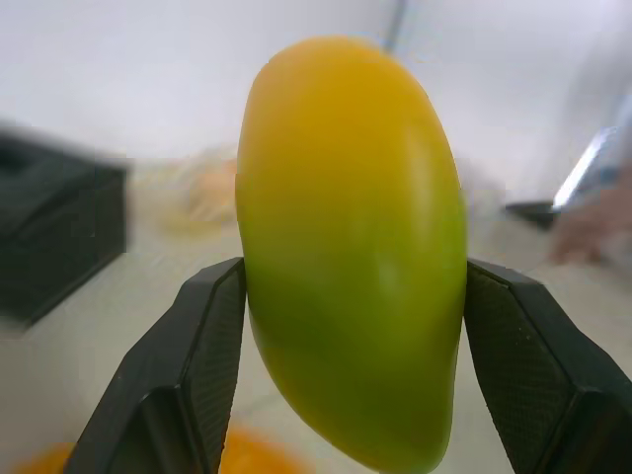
the point at (370, 330) depth estimate	79 mm.
the point at (436, 205) depth estimate	80 mm.
the point at (418, 203) depth estimate	78 mm.
the point at (333, 216) depth estimate	78 mm.
the point at (355, 101) depth estimate	81 mm.
the point at (346, 149) depth estimate	79 mm.
